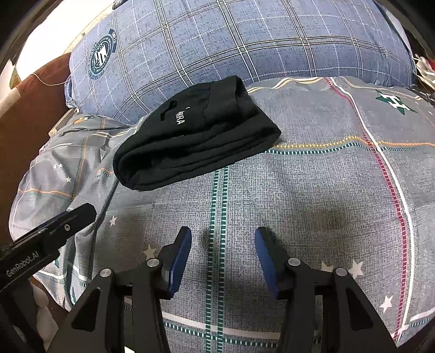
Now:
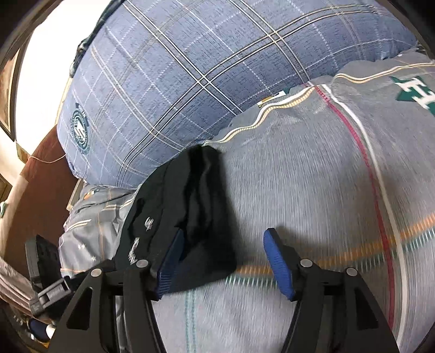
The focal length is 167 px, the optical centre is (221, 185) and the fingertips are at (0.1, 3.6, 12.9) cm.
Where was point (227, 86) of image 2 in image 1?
[257, 59]
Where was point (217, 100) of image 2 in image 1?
[246, 66]
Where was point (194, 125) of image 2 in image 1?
[219, 78]
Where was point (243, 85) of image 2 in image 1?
[269, 62]
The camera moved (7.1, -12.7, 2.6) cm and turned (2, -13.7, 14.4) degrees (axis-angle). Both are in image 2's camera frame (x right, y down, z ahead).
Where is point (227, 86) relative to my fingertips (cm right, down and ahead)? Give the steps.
Match in image 1: (257, 59)
Lens distortion: large, but it has little effect on this depth
Corrected for the turn = (257, 59) rotated by (-2, 13.7, -14.4) degrees = (266, 51)
Shift in x = 266 - 227 = 39 px
Pixels from centre = 266 - 221 = 45 px
Depth = (focal length * move right - pixels from centre * move ahead) / shift = (167 * 7.1 - 45 * 2.6) / 39 = (1185.7 - 117) / 39 = 1068.7 / 39 = 27.4 cm
Right of the camera: about 1.2 cm
Down from the camera: about -18.7 cm
Offset = (right, down, depth) - fingertips = (1.2, -18.7, 27.4) - (0.1, 3.6, 12.9) = (1.1, -22.3, 14.5) cm
Between the fingers? no
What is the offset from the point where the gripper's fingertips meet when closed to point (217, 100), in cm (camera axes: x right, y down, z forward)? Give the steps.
Match in image 1: (246, 66)
Lens distortion: large, but it has little effect on this depth
Corrected for the turn = (246, 66) rotated by (-2, 13.7, -14.4) degrees = (256, 62)
Shift in x = 256 - 217 = 39 px
Pixels from centre = 256 - 221 = 35 px
Depth = (focal length * move right - pixels from centre * move ahead) / shift = (167 * 7.1 - 35 * 2.6) / 39 = (1185.7 - 91) / 39 = 1094.7 / 39 = 28.1 cm
Right of the camera: about -0.7 cm
Down from the camera: about -15.7 cm
Offset = (right, down, depth) - fingertips = (-0.7, -15.7, 28.1) - (0.1, 3.6, 12.9) = (-0.8, -19.3, 15.2) cm
Between the fingers? no
